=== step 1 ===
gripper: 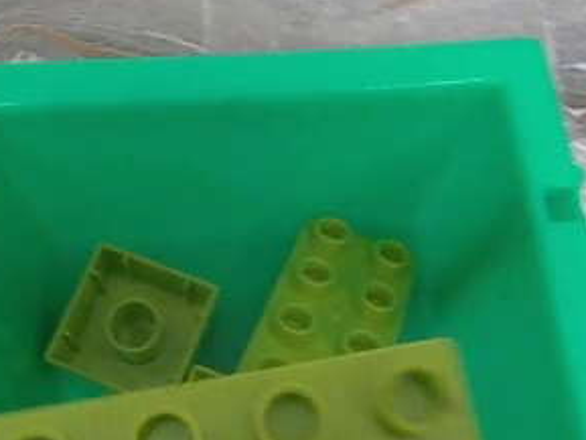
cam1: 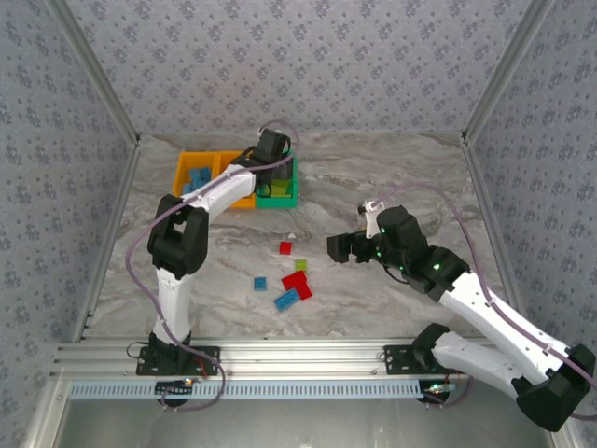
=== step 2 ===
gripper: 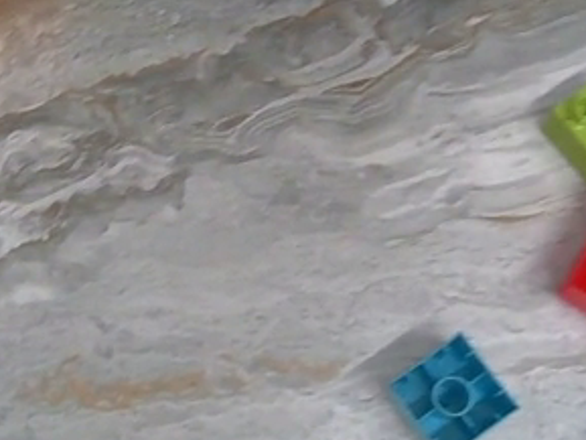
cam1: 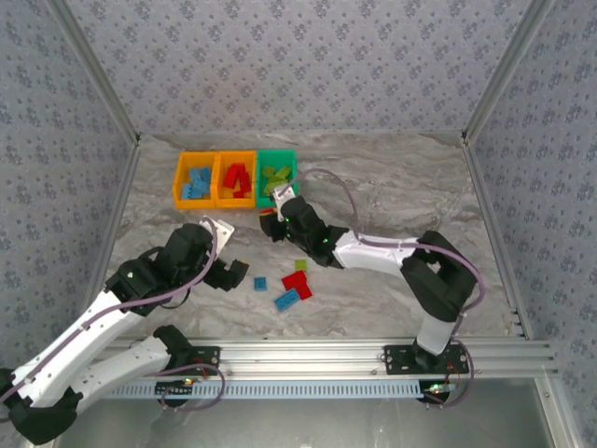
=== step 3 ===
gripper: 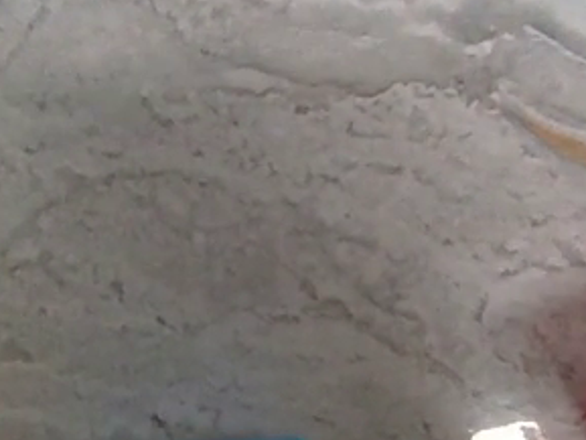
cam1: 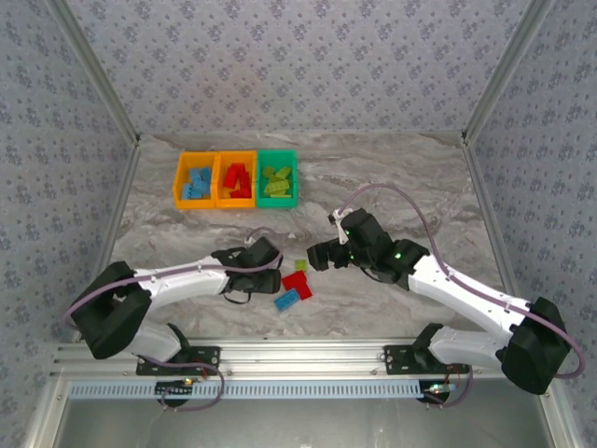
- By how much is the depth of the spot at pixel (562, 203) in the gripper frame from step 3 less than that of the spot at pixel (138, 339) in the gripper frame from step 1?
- 3 in
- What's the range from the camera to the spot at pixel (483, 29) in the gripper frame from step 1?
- 10 in
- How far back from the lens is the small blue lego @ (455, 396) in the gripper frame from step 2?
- 11 in
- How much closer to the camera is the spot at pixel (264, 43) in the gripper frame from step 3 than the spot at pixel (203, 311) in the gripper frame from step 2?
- 8 in
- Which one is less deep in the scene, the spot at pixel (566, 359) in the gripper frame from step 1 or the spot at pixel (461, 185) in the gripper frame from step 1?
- the spot at pixel (566, 359) in the gripper frame from step 1
